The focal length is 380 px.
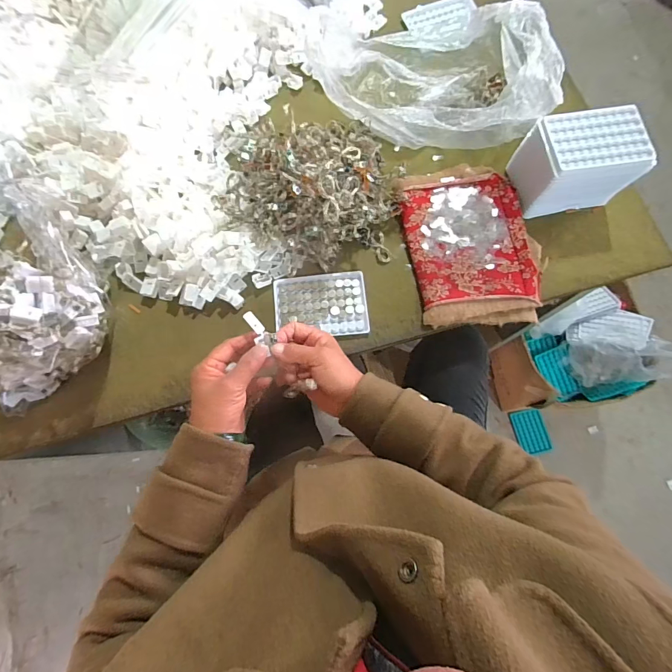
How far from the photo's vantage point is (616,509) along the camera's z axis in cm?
104.8

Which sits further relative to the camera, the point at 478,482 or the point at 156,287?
the point at 156,287

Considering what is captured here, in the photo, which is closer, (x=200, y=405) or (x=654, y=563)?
(x=200, y=405)

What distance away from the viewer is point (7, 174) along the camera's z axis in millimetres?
584

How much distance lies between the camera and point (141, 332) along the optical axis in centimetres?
53.6

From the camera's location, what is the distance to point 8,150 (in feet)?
1.88

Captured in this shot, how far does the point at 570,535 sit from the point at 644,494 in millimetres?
1148

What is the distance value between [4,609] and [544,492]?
1.38 meters

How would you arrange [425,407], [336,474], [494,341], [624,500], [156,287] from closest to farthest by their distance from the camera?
[336,474], [425,407], [156,287], [494,341], [624,500]

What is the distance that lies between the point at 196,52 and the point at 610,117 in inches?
23.53

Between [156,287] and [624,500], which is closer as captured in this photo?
[156,287]

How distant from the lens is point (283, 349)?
41.8 cm

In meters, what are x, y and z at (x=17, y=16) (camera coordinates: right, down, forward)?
(-0.524, -0.526, 0.622)

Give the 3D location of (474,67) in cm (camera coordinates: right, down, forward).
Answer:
(22.3, -43.2, 60.8)

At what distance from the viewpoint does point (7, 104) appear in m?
0.58

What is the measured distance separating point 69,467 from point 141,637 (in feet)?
3.88

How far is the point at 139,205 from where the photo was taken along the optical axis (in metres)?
0.53

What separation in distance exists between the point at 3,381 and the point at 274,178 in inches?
16.26

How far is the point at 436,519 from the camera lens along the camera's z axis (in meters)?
0.27

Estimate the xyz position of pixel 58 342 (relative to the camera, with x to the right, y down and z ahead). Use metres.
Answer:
(-0.330, 0.008, 0.449)

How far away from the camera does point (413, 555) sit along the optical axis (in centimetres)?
19.8

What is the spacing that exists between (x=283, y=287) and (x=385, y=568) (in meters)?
0.41

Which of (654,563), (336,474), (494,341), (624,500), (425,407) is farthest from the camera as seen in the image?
(624,500)
